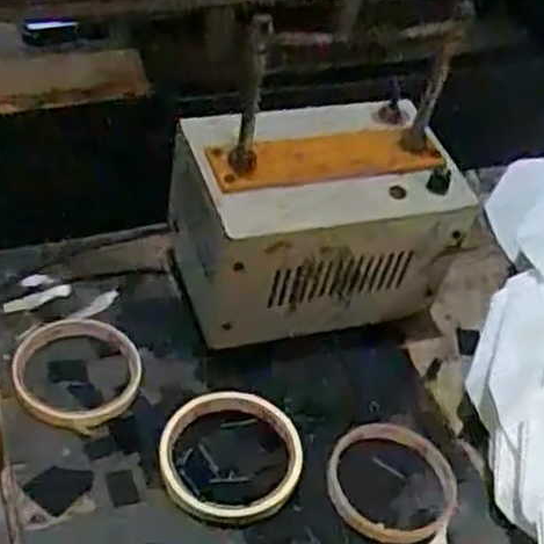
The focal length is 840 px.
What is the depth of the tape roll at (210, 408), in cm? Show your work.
Edges: (157, 457), (304, 457)
Actual size ≈ 9.2 cm
Size in the image = 304 − 157 = 147 px
Distance from the camera = focal length × actual size ÷ size in the image = 840 × 9.2 ÷ 147 = 52.6 cm
